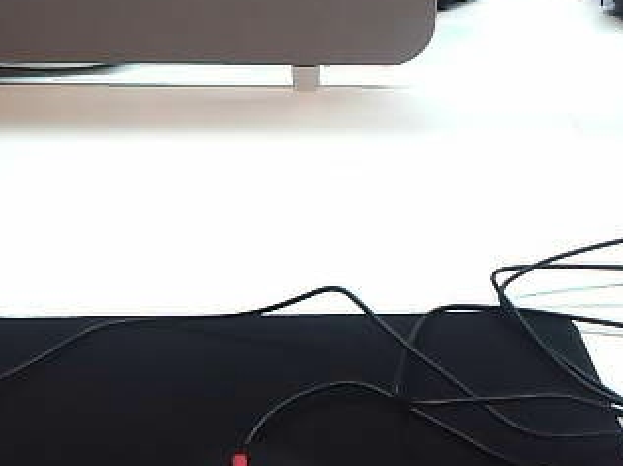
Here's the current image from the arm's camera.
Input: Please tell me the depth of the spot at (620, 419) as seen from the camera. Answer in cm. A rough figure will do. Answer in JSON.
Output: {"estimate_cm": 36}
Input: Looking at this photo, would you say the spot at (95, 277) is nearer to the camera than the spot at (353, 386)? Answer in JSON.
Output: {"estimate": false}
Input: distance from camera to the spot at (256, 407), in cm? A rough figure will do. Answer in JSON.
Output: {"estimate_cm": 36}
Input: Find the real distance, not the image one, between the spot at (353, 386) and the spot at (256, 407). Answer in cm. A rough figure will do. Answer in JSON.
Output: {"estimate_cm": 4}
